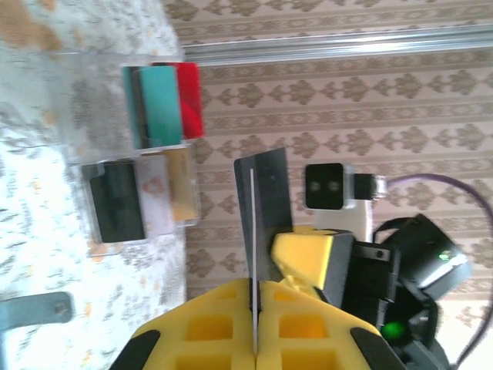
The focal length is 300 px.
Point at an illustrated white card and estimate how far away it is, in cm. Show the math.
Pixel: (151, 173)
Opposite edges: (149, 156), (159, 234)
Size in pixels = √((159 - 149)² + (234 - 156)²) = 79 px
Real size ≈ 8.8 cm
Distance from the camera = focal length · real size / size in pixels = 300 · 8.8 / 79 = 33.4 cm
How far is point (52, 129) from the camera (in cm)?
26.5
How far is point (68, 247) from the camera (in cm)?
28.0
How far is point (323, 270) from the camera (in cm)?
18.4
